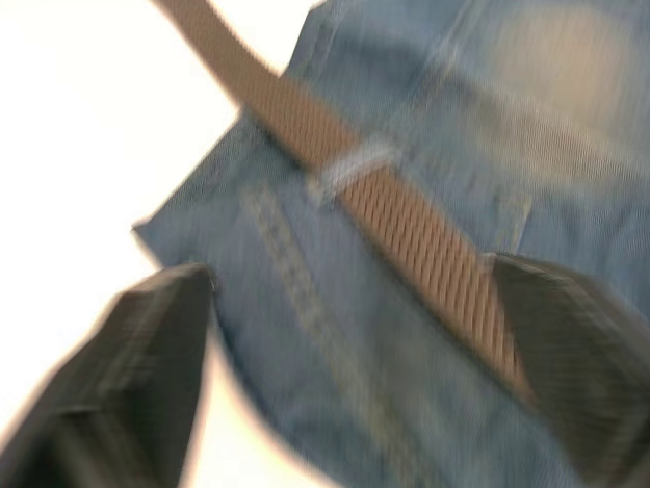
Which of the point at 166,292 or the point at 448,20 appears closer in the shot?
the point at 166,292

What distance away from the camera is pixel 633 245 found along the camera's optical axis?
0.637 feet

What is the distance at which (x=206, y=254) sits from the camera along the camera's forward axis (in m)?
0.20

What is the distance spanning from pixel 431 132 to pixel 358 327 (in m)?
0.12

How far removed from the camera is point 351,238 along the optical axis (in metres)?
0.19

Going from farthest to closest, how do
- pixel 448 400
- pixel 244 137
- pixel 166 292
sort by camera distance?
pixel 244 137
pixel 448 400
pixel 166 292

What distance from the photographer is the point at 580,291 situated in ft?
0.23

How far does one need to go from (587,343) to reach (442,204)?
14.2cm

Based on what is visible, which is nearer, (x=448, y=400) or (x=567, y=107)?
(x=448, y=400)

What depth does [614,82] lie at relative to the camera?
23.5 cm

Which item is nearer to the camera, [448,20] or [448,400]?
[448,400]

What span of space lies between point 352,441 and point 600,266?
0.14 meters

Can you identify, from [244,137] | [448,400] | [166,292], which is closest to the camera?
[166,292]

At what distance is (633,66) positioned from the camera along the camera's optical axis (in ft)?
0.79

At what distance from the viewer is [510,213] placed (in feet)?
0.66

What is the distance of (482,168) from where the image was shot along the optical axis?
21.2 centimetres

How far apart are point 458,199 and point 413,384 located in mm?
93

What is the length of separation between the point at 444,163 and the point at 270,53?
0.13 meters

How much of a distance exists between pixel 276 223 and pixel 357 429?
0.10 metres

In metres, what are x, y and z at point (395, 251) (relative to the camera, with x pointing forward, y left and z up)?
(0.177, -0.030, -0.003)

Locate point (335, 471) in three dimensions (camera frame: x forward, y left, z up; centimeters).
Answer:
(16.3, -0.4, -9.1)

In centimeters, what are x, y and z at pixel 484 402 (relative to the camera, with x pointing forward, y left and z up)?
(16.1, -6.3, -6.3)

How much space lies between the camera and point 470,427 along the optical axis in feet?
0.53
